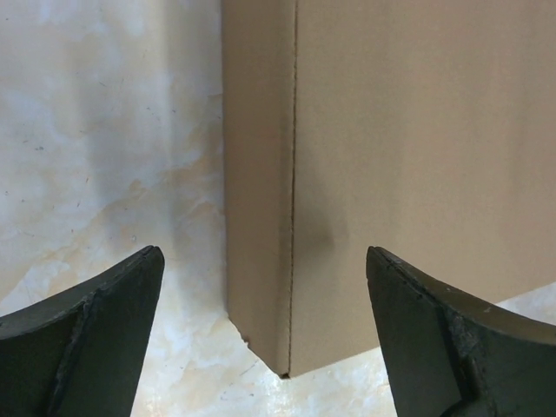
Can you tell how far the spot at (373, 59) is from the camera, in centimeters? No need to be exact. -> 15 cm
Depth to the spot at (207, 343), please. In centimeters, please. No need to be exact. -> 22 cm
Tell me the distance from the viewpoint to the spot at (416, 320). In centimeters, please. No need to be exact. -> 10 cm
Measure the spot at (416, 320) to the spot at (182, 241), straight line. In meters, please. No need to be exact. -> 0.13 m
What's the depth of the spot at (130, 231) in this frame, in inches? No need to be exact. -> 7 in
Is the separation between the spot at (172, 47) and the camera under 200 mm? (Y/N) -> Y
